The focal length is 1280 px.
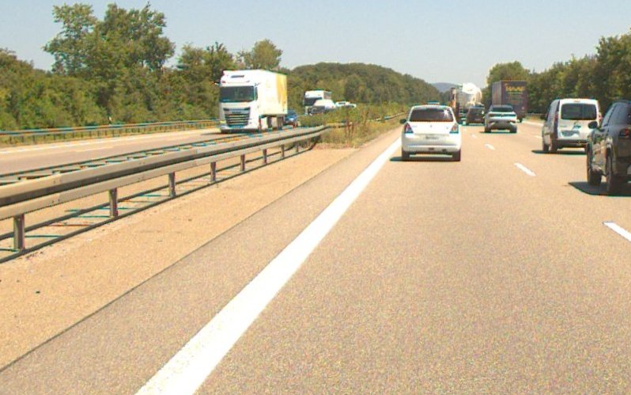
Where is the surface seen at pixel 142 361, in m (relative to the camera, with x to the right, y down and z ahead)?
(-1.02, 0.92, 7.89)

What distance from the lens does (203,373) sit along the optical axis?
7560 millimetres

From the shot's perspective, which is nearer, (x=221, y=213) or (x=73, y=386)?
(x=73, y=386)

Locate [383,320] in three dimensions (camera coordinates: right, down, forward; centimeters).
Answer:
(50, 84, 925)

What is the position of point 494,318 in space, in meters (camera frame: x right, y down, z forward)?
(1.30, 0.84, 9.29)

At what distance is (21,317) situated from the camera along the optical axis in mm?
9641

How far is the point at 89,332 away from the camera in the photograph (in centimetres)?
893

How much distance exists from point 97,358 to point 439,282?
3.99 metres

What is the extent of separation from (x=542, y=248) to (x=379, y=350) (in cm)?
599

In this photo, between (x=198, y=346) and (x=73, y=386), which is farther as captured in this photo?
(x=198, y=346)

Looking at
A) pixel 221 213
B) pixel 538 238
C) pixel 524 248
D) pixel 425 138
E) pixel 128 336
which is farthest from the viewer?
pixel 425 138

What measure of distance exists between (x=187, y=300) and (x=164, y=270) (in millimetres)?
1850

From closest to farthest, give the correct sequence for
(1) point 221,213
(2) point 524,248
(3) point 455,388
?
(3) point 455,388 < (2) point 524,248 < (1) point 221,213

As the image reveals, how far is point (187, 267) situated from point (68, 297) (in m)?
2.04

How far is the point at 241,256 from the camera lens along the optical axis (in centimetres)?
1319

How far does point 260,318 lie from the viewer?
9.43 metres

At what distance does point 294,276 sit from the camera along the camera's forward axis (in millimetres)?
11632

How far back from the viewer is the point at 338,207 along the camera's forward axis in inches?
763

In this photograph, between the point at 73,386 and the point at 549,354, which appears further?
the point at 549,354

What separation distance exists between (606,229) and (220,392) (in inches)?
389

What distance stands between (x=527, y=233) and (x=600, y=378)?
831 cm

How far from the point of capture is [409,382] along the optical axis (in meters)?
7.23

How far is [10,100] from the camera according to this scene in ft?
263
